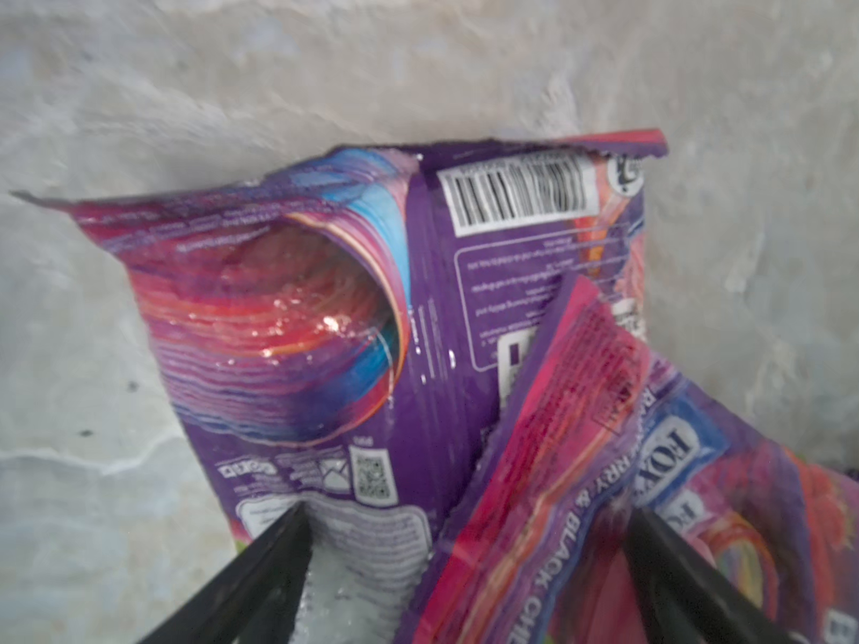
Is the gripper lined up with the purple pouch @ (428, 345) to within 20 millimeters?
no
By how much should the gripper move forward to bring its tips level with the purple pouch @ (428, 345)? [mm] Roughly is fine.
about 6 millimeters
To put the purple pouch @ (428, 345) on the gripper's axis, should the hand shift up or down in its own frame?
up
